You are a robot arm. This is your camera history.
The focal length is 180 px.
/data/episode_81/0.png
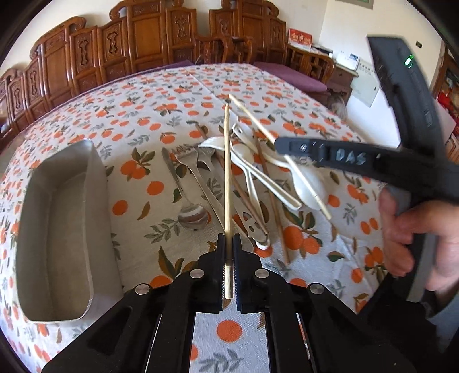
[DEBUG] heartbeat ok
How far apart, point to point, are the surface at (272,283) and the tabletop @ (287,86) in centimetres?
Looks like 57.4 cm.
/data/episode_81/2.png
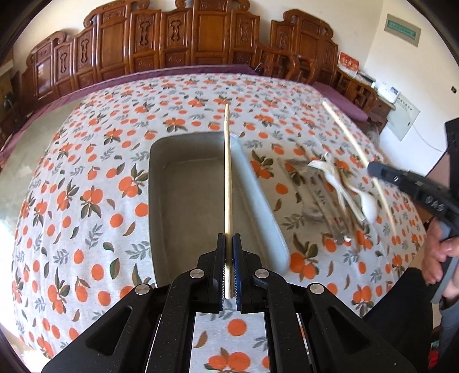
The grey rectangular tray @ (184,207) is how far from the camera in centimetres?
Roughly 22.6 cm.
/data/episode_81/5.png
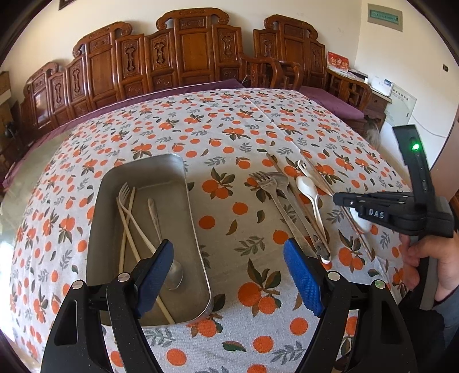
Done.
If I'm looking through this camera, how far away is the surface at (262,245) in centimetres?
Estimated at 20.5 cm.
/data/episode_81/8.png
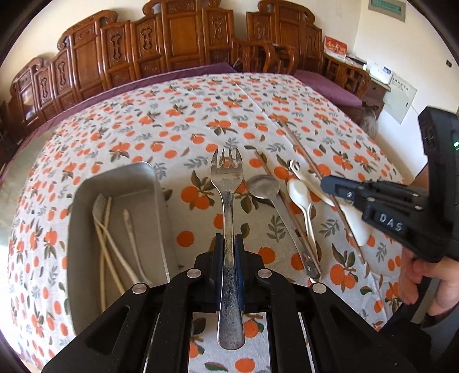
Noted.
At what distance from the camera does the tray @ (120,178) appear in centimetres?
20.1 cm or so.
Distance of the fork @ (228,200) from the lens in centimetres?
Maybe 13.8 cm.
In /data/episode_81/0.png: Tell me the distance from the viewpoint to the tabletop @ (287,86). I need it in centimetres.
Roughly 46.3 cm from the viewpoint.
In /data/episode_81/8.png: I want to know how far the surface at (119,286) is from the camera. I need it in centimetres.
15.2 cm.
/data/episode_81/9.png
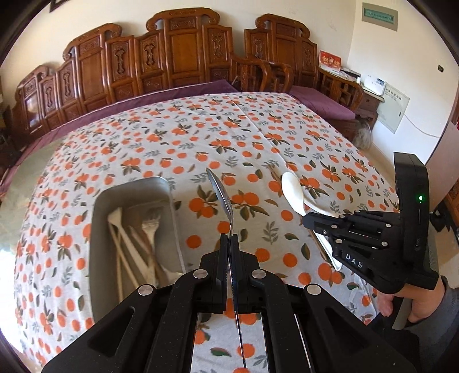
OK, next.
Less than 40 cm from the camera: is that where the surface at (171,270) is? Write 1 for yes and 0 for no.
1
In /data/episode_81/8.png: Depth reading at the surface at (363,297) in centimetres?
The surface at (363,297) sits about 15.1 cm away.
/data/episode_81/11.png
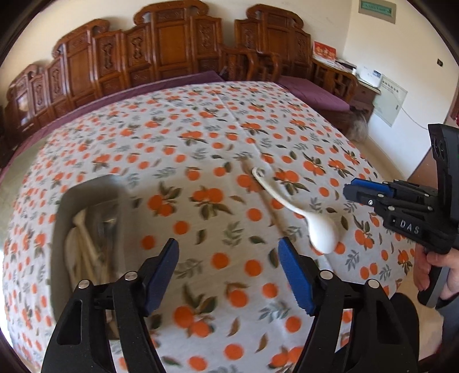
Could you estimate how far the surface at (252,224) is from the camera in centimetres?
23.3 cm, roughly.
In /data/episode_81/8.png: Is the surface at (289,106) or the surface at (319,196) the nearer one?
Going with the surface at (319,196).
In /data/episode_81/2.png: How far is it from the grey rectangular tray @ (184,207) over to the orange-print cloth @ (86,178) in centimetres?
Roughly 19.4 cm.
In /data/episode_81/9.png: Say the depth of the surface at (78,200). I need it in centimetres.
It's about 26.8 cm away.
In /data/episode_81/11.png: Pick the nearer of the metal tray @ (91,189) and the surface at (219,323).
The surface at (219,323).
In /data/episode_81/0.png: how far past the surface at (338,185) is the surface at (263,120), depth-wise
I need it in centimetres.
It's 7.8 cm deeper.
